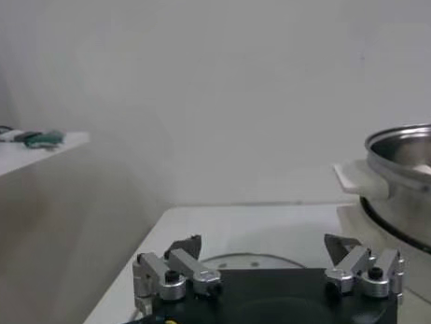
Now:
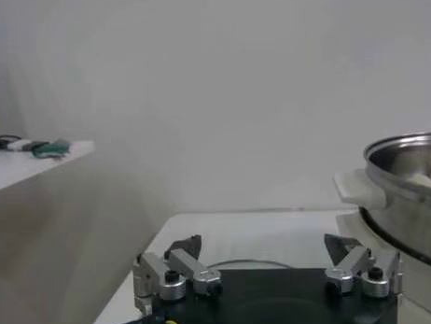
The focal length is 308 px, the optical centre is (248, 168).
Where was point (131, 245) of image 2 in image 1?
[126, 239]
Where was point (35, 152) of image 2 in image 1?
[28, 142]
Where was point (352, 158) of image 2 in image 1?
[352, 150]
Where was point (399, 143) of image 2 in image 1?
[400, 134]
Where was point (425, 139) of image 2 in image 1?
[426, 131]
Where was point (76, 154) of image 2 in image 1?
[70, 145]
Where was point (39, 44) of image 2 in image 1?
[32, 33]
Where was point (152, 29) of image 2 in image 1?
[148, 18]
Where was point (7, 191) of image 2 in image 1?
[0, 185]
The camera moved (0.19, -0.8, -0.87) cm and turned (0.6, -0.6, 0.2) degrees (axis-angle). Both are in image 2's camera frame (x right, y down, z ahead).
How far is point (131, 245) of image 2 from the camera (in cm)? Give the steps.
Match in image 1: (126, 239)
Lens distortion: small
Without the rotation = (126, 239) rotated by (-0.6, 0.6, -0.2) degrees = (130, 243)
Disparity in y = 243 - 245 = -2 px, too small to triangulate
Depth by eye ≈ 80.5 cm
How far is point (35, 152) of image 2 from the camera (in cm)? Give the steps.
Match in image 1: (28, 142)
Lens distortion: small
Without the rotation = (28, 142) rotated by (-0.6, 0.6, -0.2) degrees = (33, 146)
Disparity in y = 146 - 152 = -6 px, too small to triangulate
Depth by eye ≈ 51.9 cm
